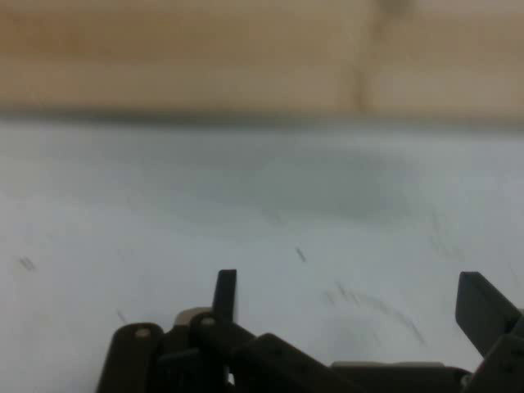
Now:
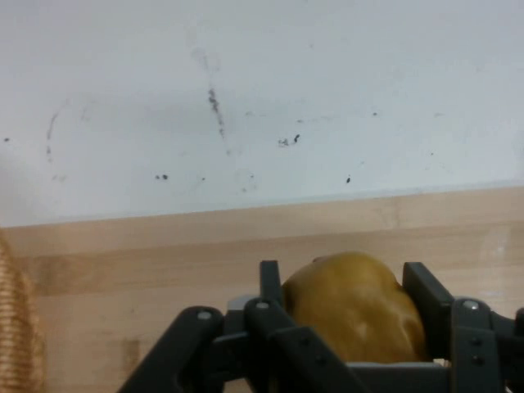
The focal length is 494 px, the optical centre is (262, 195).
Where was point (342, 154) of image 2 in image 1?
out of view
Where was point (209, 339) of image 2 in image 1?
on the gripper
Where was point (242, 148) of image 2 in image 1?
out of view
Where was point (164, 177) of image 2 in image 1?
out of view
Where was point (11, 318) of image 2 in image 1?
out of view
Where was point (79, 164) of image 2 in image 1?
out of view
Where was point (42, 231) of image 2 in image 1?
out of view
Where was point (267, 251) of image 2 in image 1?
out of view
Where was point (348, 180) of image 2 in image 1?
out of view
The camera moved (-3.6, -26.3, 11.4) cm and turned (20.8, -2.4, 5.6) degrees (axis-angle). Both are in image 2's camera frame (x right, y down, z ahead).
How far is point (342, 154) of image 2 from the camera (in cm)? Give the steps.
In image 1: out of view, so can't triangulate
Estimated depth ≈ 30.3 cm
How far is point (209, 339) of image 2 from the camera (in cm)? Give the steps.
In image 1: it moves with the camera, so can't triangulate
Estimated depth ≈ 12.3 cm
